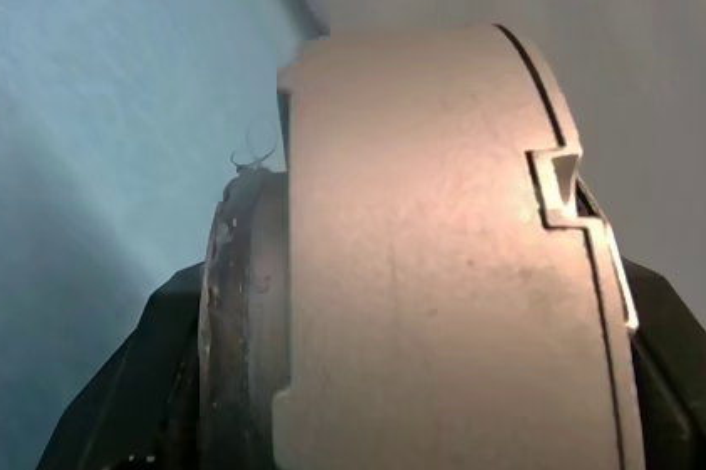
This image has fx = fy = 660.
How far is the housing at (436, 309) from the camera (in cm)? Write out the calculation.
Physical span ≈ 3.2 cm
Opposite edges: (291, 321), (620, 295)
Span in the image = √((620 − 291)² + (321 − 295)²) = 330 px
Depth = focal length × physical span ÷ span in the image = 660 × 3.2 ÷ 330 = 6.4 cm
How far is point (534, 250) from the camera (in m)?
0.065
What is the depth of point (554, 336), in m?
0.062
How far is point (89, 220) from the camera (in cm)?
16.8
